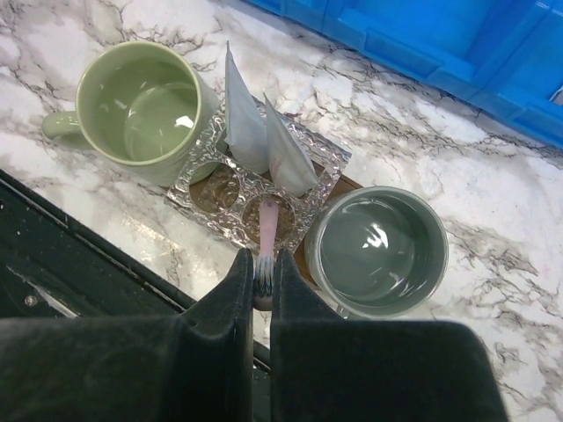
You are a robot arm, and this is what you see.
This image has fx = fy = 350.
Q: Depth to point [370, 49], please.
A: 12.7in
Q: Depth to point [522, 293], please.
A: 13.3in
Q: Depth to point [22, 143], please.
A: 14.2in
